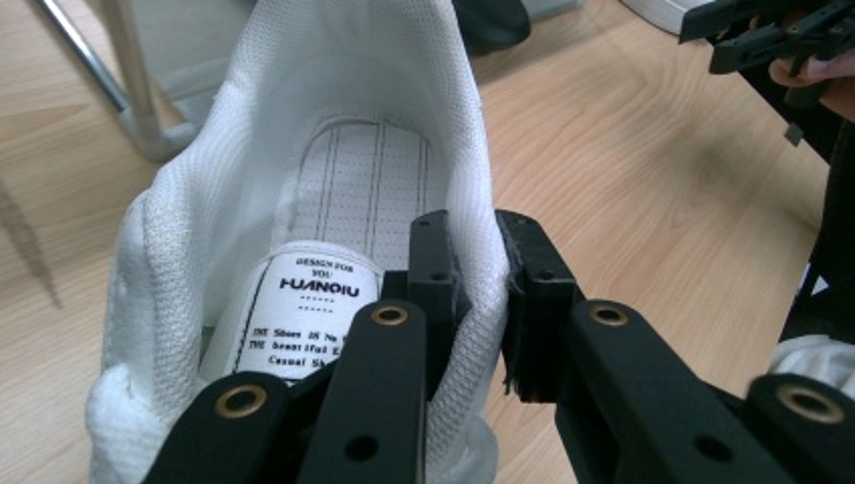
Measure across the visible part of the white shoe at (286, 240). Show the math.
Actual size ~ 8.0 cm
Opposite edges: (119, 240), (501, 240)
Size in the image = 501 - 119 = 382 px
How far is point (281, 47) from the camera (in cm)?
13.2
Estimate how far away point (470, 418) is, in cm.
8.6
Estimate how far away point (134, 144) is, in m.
0.23
